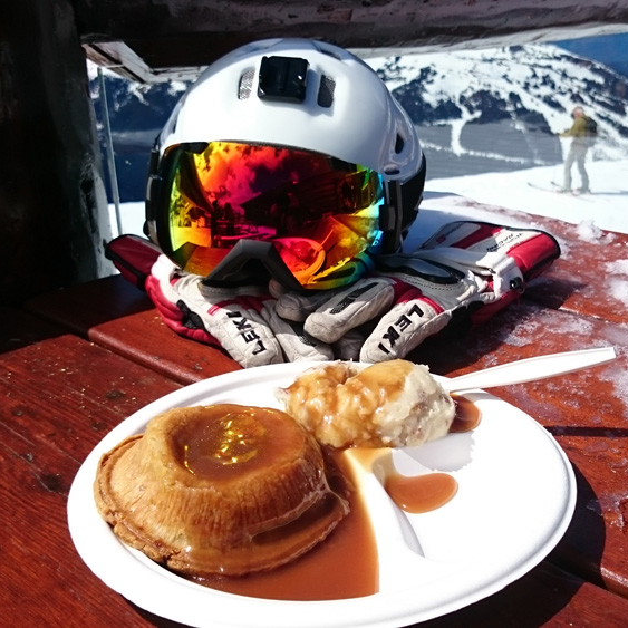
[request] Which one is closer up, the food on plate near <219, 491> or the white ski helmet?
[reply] the food on plate
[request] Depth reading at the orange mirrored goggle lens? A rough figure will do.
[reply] about 80 centimetres
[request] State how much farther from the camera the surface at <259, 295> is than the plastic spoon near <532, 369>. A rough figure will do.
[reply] about 16 centimetres
